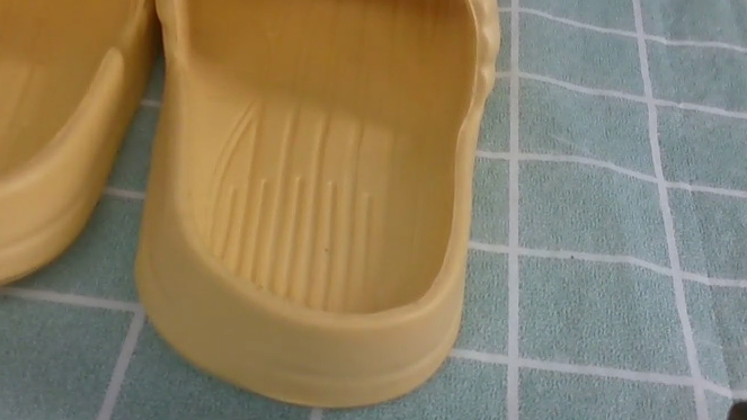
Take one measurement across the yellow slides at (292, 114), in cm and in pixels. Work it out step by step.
Actual size ≈ 8.6 cm
Edge pixels: (163, 104), (479, 129)
Size in pixels = √((479 − 163)² + (129 − 104)²) = 317 px
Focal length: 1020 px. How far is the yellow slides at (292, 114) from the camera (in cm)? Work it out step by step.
Distance = focal length × actual size / size in pixels = 1020 × 8.6 / 317 = 27.7 cm
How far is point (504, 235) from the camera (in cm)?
28.9
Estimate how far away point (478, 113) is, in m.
0.29
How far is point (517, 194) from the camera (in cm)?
30.2
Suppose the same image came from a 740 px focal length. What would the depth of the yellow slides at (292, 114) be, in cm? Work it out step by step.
Distance = focal length × actual size / size in pixels = 740 × 8.6 / 317 = 20.1 cm
